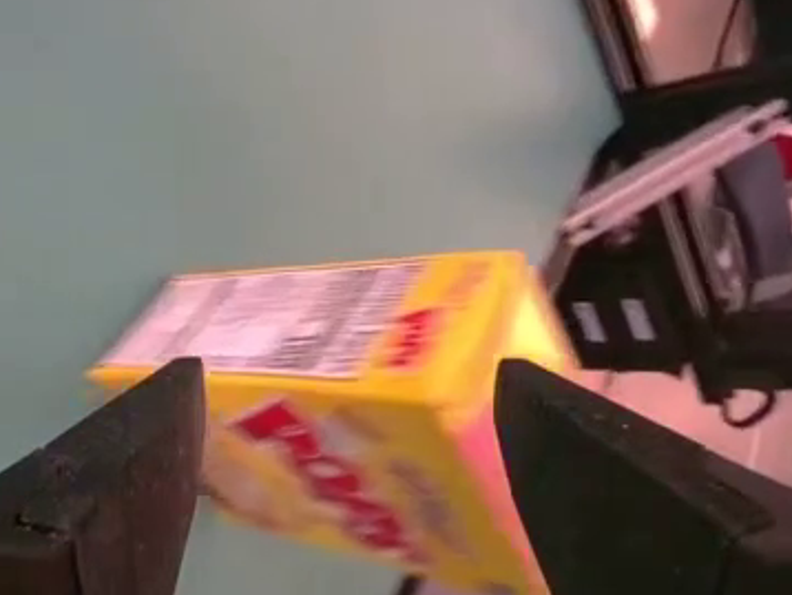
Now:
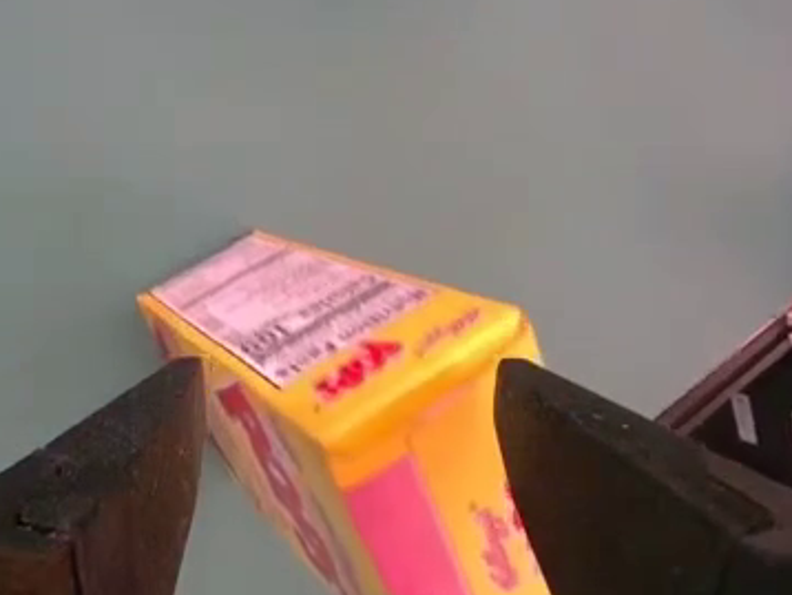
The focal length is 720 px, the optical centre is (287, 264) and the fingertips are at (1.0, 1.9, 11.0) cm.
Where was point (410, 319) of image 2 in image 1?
[427, 288]
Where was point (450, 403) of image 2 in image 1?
[504, 337]
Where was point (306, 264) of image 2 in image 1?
[268, 282]
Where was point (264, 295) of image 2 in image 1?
[256, 318]
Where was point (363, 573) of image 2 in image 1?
[464, 517]
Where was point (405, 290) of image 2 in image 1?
[396, 269]
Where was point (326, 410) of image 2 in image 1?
[418, 375]
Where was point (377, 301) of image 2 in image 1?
[378, 287]
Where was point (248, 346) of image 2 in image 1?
[277, 362]
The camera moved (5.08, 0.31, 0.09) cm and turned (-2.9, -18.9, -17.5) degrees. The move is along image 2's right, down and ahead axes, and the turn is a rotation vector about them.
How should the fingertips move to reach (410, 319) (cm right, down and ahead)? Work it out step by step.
Same point in image 1: (427, 288)
Lens distortion: small
Corrected for the turn = (427, 288) rotated by (2.9, 18.9, 17.5) degrees = (686, 338)
Shift in x = 686 - 410 = 276 px
Pixels from centre = 686 - 287 = 399 px
Depth = (focal length · move right - pixels from centre · move ahead) / shift = (720 · 5.08 - 399 · 0.09) / 276 = (3657.6 - 35.91) / 276 = 3621.69 / 276 = 13.1 cm
Right of the camera = (x - centre x) · depth / focal length = (410 - 287) · 13.1 / 720 = 2.2 cm
Down from the camera = (y - centre y) · depth / focal length = (319 - 264) · 13.1 / 720 = 1.0 cm
Offset = (right, down, depth) - fingertips = (2.2, 1.0, 13.1) - (1.0, 1.9, 11.0) = (1.2, -0.9, 2.1) cm
Would closing now pinch that exact spot? no
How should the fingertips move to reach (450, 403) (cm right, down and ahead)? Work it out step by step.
Same point in image 1: (504, 337)
Lens distortion: small
Corrected for the turn = (504, 337) rotated by (2.9, 18.9, 17.5) degrees = (762, 422)
Shift in x = 762 - 450 = 312 px
Pixels from centre = 762 - 287 = 475 px
Depth = (focal length · move right - pixels from centre · move ahead) / shift = (720 · 5.08 - 475 · 0.09) / 312 = (3657.6 - 42.75) / 312 = 3614.85 / 312 = 11.6 cm
Right of the camera = (x - centre x) · depth / focal length = (450 - 287) · 11.6 / 720 = 2.6 cm
Down from the camera = (y - centre y) · depth / focal length = (403 - 264) · 11.6 / 720 = 2.2 cm
Offset = (right, down, depth) - fingertips = (2.6, 2.2, 11.6) - (1.0, 1.9, 11.0) = (1.6, 0.3, 0.6) cm
Would closing now pinch that exact spot? yes
